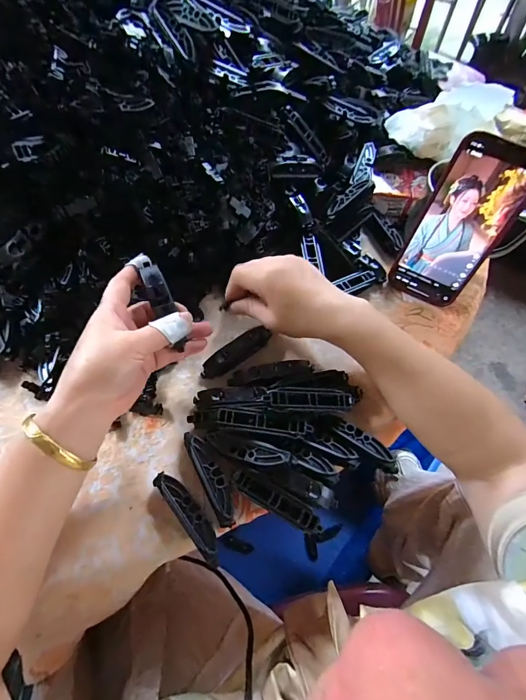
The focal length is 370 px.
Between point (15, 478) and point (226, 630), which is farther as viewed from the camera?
point (226, 630)

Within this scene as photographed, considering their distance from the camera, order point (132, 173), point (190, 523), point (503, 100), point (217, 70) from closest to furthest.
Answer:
1. point (190, 523)
2. point (132, 173)
3. point (217, 70)
4. point (503, 100)

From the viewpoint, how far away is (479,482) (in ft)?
1.06

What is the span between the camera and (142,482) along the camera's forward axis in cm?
30.4

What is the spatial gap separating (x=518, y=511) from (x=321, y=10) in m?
0.62

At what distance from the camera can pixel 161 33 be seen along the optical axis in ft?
1.20

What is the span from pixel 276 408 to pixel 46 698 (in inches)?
14.96

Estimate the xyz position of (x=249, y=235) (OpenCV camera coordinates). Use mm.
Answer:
(-14, -120, 383)

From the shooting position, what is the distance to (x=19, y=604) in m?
0.24

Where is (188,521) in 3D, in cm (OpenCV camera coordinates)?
(-5.7, 13.1, 27.8)

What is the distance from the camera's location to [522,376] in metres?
1.33

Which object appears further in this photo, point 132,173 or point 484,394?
point 132,173

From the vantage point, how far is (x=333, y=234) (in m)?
0.41

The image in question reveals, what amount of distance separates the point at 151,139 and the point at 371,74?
355 mm

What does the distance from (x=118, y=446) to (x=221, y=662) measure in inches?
12.72

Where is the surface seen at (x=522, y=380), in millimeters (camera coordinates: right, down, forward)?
(938, 112, 1321)

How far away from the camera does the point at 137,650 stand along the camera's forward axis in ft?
1.40

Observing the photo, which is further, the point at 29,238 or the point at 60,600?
the point at 29,238

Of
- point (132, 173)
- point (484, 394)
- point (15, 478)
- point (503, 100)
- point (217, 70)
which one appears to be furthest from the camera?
point (503, 100)

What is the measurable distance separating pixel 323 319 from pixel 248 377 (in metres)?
0.09

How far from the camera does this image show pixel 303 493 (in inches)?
11.46

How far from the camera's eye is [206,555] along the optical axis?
26.8cm

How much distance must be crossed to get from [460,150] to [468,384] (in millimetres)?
208
